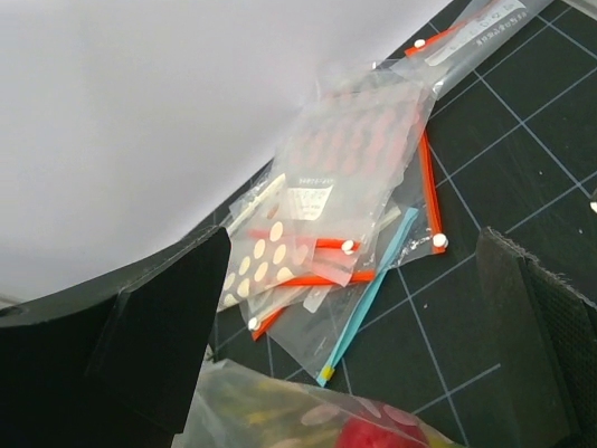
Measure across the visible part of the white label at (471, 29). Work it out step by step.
True size ~ 13.9 cm
Edges: (425, 60), (517, 0)
Size in the image = sqrt((517 - 425)**2 + (60 - 0)**2) = 110 px
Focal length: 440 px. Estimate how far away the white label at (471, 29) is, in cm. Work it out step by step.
Distance from the camera = focal length * true size / size in the image = 440 * 13.9 / 110 = 55.6 cm
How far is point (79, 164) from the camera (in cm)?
74.9
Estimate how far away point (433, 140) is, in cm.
56.8
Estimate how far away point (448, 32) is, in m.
0.631
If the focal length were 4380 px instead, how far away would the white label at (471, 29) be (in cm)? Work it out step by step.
Distance from the camera = focal length * true size / size in the image = 4380 * 13.9 / 110 = 553.5 cm
